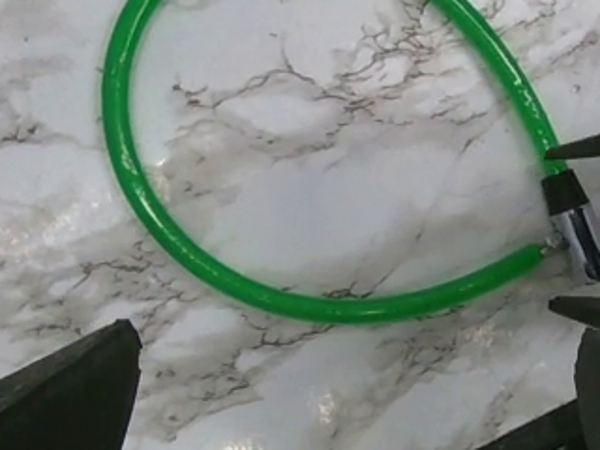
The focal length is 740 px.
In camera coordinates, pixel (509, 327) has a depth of 37 cm.
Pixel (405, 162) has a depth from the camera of 36 cm.
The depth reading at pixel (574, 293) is 37 cm.
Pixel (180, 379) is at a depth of 35 cm.
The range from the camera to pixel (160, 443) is 35 cm.
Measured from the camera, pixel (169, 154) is 35 cm away.
